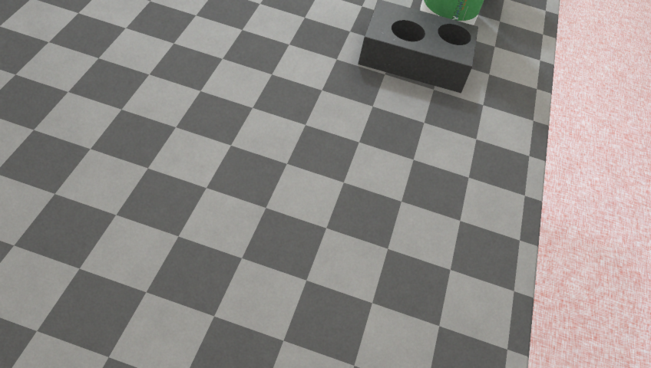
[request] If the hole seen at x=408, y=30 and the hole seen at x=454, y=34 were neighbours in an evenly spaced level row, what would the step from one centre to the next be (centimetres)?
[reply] 5.0
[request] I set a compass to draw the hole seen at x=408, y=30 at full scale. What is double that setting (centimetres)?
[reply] 3.6
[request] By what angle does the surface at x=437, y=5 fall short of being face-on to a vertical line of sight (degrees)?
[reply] 90
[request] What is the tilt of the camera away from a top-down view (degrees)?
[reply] 40
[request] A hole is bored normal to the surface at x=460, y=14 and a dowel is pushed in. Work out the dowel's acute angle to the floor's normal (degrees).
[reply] 90
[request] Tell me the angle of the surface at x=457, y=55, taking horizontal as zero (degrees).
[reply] 0
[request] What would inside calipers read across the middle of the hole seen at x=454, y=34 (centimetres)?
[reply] 3.6
